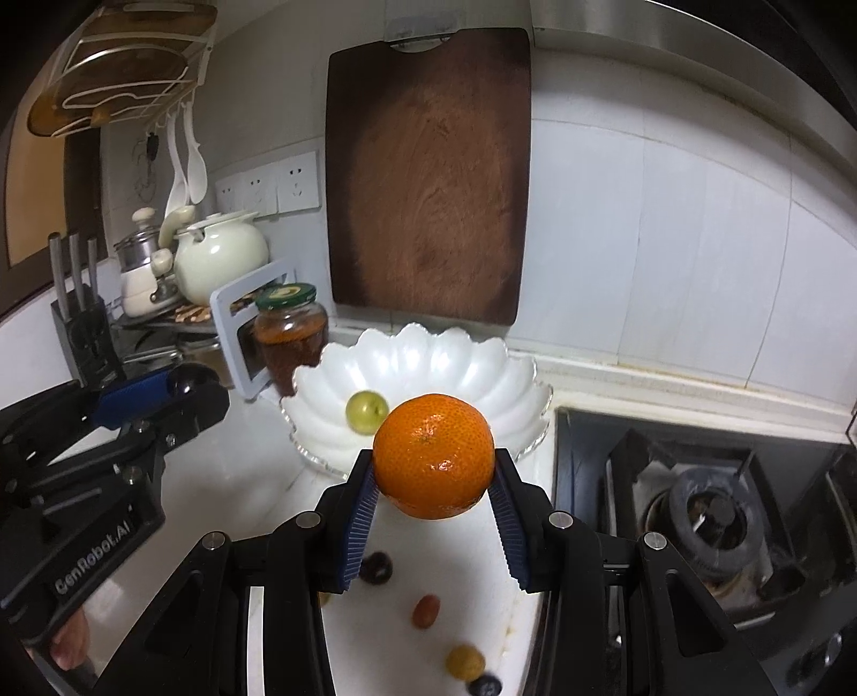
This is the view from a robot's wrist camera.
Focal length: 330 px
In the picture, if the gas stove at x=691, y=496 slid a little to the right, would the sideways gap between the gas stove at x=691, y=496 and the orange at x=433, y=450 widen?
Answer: Yes
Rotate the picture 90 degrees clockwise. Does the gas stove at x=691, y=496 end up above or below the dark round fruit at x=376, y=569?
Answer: Below
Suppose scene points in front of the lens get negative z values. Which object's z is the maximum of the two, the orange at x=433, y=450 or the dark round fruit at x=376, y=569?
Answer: The orange
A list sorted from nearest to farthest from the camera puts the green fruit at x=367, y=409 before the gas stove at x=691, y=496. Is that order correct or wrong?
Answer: Wrong
